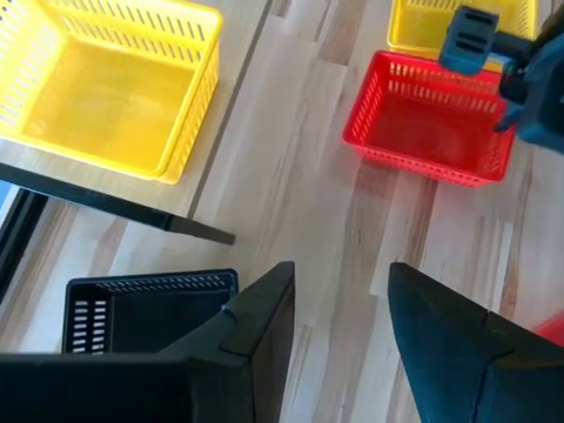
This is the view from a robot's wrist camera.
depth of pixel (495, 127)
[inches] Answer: 15in.
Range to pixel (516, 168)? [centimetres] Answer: 41cm.
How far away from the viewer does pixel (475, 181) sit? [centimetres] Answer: 36cm.
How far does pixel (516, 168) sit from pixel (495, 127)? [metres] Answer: 0.07m.
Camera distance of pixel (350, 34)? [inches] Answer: 18in.
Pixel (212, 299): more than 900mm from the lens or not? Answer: No.
